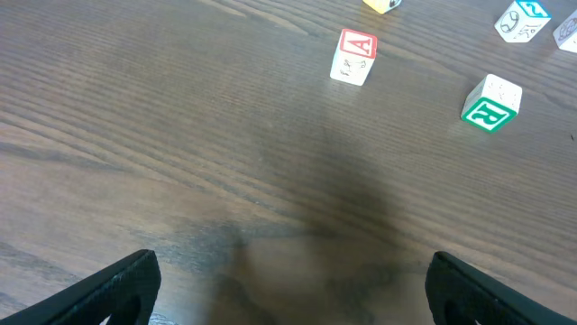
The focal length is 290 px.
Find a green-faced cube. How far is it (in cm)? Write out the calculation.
Location: (493, 99)
Edge pixels: (480, 128), (504, 81)
Span in pixels = √((504 - 480)² + (128 - 81)²) = 53 px
Real span ≈ 4.1 cm
Distance from the camera = focal length · real span / span in pixels = 290 · 4.1 / 53 = 22.4 cm
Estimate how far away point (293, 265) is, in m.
0.177
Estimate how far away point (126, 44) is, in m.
0.244
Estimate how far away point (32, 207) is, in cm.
17.3
